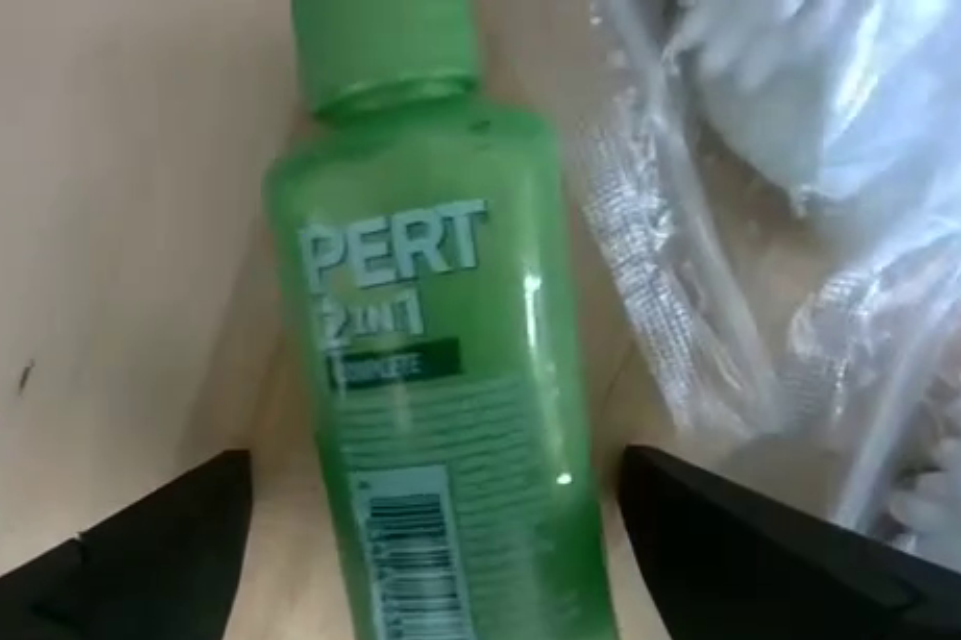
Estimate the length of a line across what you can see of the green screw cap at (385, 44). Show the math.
Actual span ≈ 2.1 cm
Edges: (299, 58), (475, 31)
Span in the image = √((475 - 299)² + (58 - 31)²) = 178 px
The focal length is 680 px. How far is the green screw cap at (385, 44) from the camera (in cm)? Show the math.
Distance from the camera = focal length × actual span / span in the image = 680 × 2.1 / 178 = 8.0 cm
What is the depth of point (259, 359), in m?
0.105
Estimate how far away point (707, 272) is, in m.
0.096
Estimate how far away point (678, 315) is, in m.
0.099
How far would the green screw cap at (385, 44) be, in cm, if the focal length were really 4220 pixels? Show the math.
Distance from the camera = focal length × actual span / span in the image = 4220 × 2.1 / 178 = 49.8 cm
